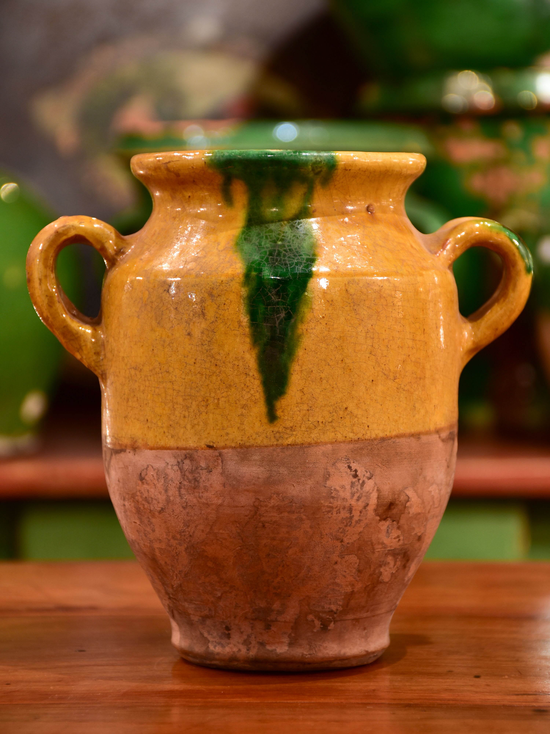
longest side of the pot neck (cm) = 13.8
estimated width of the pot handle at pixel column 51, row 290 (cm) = 4.4
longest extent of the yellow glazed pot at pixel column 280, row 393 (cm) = 25.7
